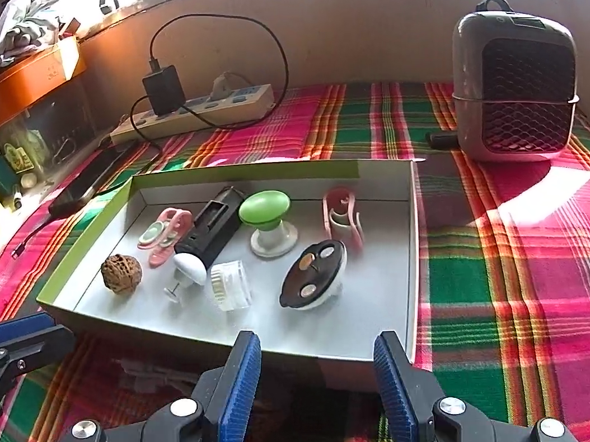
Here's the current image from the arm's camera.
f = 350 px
Estimate how far the small heater located at (x=513, y=62) lies from the pink clip located at (x=342, y=226) in the physical scene. Answer in millimeters.

185 millimetres

At what distance from the camera does the walnut located at (x=121, y=271) appear, in millimeters?

204 millimetres

How wide does the pink clip located at (x=342, y=226) measure, in millimeters?

22 millimetres

